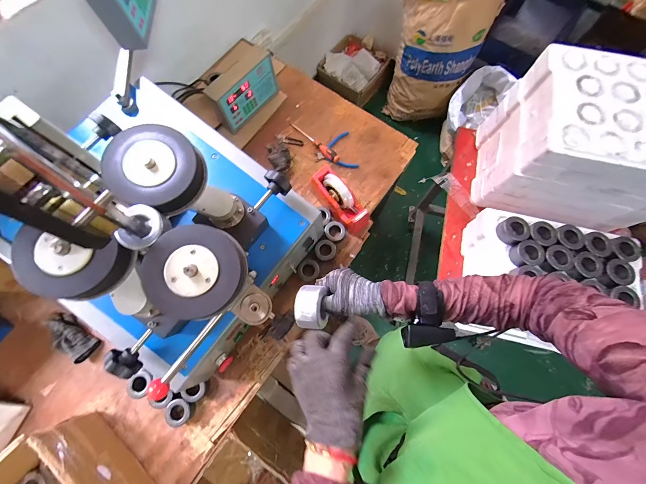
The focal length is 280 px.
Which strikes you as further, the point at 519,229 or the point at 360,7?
the point at 360,7

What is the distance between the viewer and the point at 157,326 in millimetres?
508

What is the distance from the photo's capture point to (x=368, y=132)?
2.962ft

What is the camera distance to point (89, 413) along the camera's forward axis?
0.695 metres

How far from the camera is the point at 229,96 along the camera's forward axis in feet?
2.646

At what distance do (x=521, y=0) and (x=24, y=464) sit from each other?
116.99 inches

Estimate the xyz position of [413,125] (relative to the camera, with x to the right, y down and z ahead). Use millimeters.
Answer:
(553, -709, 1674)

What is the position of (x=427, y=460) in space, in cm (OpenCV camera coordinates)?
(11.3, 23.7, 29.8)

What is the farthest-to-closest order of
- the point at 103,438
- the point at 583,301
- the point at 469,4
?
the point at 469,4 → the point at 103,438 → the point at 583,301

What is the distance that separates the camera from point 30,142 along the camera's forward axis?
417 millimetres

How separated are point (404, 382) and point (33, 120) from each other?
2.485 feet

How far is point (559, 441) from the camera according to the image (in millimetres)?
220

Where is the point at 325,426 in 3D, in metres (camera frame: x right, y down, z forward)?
(0.003, 0.199, 0.295)

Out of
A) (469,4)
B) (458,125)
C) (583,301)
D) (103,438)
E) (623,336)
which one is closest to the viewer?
(623,336)

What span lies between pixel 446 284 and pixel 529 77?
618 mm

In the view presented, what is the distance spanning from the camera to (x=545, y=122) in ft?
1.885

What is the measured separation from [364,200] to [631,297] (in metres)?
0.643

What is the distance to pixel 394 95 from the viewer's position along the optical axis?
1545mm

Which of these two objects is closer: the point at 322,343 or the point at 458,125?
the point at 322,343

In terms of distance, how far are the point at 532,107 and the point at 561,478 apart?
72.2cm

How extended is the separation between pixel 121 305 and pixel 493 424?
54.7 centimetres

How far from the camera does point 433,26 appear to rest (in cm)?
116.6
